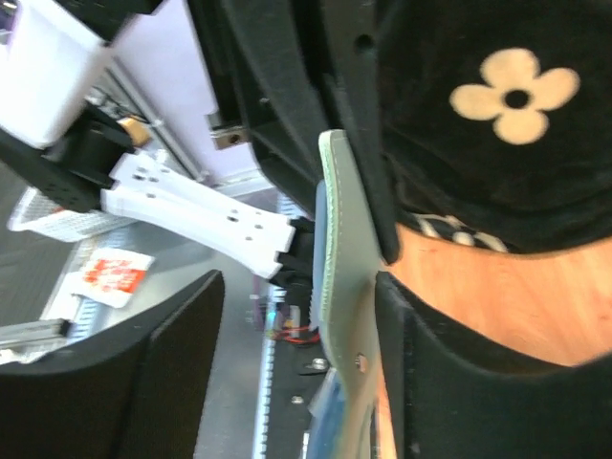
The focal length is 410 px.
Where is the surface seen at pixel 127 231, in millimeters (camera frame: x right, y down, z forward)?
(-356, 5, 828)

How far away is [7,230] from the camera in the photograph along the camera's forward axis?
269.7cm

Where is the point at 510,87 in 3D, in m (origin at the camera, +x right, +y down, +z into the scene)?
(0.194, -0.135, 0.384)

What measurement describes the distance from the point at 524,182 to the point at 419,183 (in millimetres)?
119

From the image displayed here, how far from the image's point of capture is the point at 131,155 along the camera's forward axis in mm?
431

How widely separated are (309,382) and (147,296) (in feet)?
1.111

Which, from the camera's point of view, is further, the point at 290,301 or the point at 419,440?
the point at 290,301

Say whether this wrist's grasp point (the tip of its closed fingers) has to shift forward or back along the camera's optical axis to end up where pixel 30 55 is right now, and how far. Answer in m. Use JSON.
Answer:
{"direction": "forward", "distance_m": 0.141}

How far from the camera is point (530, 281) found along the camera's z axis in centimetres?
49.2

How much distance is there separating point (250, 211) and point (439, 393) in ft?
1.303

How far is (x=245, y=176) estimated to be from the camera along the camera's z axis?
2.645 ft

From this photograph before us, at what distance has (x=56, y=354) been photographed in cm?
7.4

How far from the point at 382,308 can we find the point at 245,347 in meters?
0.479

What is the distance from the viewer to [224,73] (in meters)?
0.172

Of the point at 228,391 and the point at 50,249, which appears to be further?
the point at 50,249

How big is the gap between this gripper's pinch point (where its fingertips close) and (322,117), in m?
0.060

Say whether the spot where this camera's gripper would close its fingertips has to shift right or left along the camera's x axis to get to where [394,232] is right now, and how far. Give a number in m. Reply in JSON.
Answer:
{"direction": "right", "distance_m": 0.037}

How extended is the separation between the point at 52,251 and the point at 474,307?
2.487m

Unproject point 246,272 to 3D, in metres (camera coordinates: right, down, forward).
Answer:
(-0.094, 0.067, 0.655)

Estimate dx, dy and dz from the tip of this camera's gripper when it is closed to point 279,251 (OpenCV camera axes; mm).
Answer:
(-26, 5, 300)

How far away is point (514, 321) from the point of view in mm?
471

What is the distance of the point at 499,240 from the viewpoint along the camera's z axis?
1.697 feet

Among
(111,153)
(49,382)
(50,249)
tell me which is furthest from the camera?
(50,249)

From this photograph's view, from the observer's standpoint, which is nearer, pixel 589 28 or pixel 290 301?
pixel 589 28

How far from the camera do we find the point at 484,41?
0.360 meters

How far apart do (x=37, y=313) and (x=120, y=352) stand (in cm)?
241.9

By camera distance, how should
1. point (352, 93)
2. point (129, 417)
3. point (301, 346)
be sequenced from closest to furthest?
point (129, 417)
point (352, 93)
point (301, 346)
